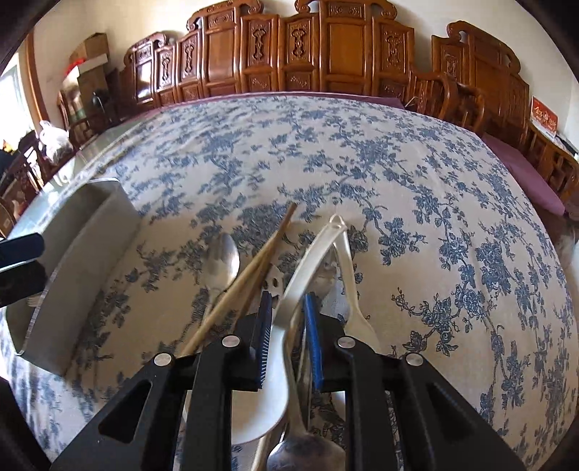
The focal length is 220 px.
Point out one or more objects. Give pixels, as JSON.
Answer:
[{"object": "tray", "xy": [83, 236]}]

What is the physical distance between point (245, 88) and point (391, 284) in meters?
1.304

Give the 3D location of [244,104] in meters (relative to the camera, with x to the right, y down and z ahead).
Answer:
(-0.108, -0.341, 0.461)

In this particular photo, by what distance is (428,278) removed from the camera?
148 mm

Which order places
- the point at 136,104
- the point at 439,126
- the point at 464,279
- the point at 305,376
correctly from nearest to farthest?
the point at 305,376
the point at 464,279
the point at 439,126
the point at 136,104

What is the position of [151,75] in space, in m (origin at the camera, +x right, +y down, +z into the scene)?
(-0.999, -1.234, 1.036)

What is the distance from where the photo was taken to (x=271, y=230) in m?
0.188

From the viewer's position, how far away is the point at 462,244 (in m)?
0.164

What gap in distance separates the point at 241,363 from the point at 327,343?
3.4 centimetres

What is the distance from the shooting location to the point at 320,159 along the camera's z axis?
0.259 m

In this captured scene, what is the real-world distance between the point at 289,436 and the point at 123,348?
0.133 m

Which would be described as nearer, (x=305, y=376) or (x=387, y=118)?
(x=305, y=376)

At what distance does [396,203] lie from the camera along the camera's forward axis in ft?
0.665

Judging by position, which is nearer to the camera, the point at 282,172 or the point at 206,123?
the point at 282,172

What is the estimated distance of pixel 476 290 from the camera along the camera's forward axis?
133 millimetres

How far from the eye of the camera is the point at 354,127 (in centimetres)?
33.0

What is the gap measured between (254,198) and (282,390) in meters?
0.172

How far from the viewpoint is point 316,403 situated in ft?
0.337
